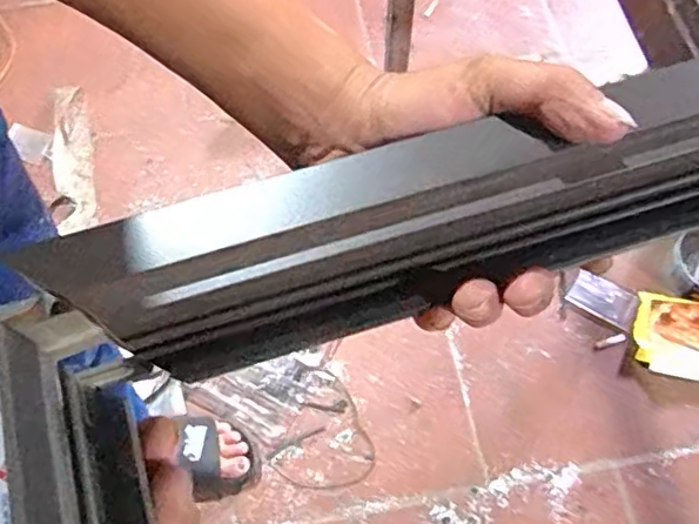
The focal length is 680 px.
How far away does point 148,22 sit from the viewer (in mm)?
296

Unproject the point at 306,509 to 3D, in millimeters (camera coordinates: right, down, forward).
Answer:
(-67, 383, 1057)

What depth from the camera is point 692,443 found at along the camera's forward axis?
43.40 inches

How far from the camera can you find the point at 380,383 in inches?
45.05

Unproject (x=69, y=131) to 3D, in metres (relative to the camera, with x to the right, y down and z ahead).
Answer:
(-0.564, -0.264, 1.369)

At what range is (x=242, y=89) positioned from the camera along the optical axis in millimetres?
302

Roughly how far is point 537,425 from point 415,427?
0.646ft

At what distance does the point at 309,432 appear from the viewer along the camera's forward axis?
1.11 meters

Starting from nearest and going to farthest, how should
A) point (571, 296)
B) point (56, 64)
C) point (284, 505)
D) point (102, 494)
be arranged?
point (102, 494), point (284, 505), point (571, 296), point (56, 64)

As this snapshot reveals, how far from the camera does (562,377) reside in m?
1.15

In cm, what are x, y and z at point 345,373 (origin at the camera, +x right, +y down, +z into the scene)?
(-0.6, 18.7, 115.1)

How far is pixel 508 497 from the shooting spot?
3.486 ft

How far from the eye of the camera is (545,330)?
1180 mm

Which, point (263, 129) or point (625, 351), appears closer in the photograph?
point (263, 129)

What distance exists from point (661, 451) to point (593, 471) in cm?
11.7

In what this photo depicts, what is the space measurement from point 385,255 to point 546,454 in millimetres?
915

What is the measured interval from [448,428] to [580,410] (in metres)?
0.22

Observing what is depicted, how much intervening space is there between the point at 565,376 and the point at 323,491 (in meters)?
0.44

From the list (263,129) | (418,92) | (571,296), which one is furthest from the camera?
(571,296)

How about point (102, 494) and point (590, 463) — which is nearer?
point (102, 494)

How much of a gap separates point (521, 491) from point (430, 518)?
0.15 meters

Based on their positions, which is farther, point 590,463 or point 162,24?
point 590,463

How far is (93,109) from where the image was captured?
4.559ft
